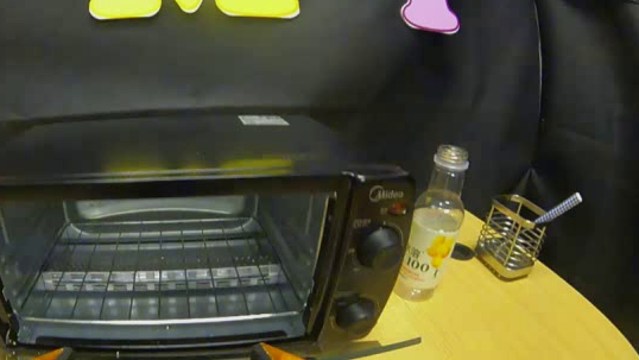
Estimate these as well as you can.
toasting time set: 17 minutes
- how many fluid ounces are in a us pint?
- there are 16 us fluid ounces in a us pint.
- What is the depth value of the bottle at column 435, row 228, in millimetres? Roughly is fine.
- Approx. 374 mm.
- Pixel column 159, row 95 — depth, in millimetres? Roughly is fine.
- Approx. 514 mm.
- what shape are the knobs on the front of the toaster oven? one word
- round
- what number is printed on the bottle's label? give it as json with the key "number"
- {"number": 100}
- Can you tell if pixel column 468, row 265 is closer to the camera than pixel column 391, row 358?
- No.
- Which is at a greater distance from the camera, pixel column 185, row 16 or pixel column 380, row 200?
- Pixel column 185, row 16.
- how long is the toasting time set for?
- 17 minutes
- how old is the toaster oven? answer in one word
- unknown
